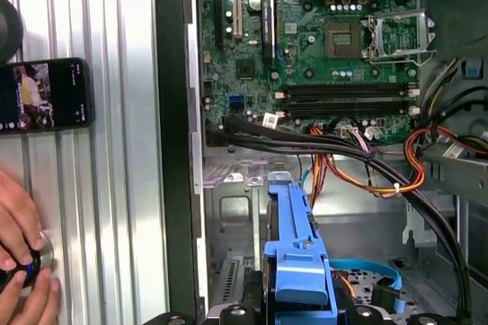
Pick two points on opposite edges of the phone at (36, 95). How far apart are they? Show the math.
Physical size ≈ 7.9 cm
Edge pixels: (34, 61), (40, 131)
Size in pixels = √((40 − 34)² + (131 − 61)²) = 70 px
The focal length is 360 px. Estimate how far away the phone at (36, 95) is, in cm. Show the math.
Depth = focal length × physical size ÷ size in pixels = 360 × 7.9 ÷ 70 = 40.6 cm
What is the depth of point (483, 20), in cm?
29.5
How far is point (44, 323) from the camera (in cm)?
40.2
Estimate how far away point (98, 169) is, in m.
0.421
